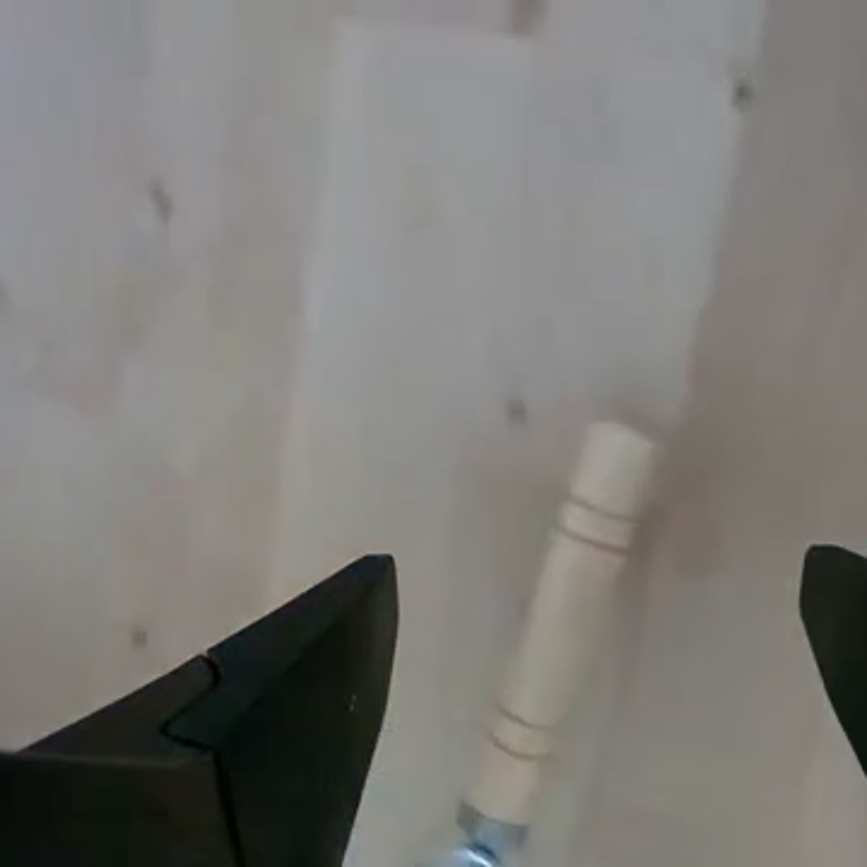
**Set the gripper width for the pale wooden tool handle at (608, 485): how wide is it?**
17mm

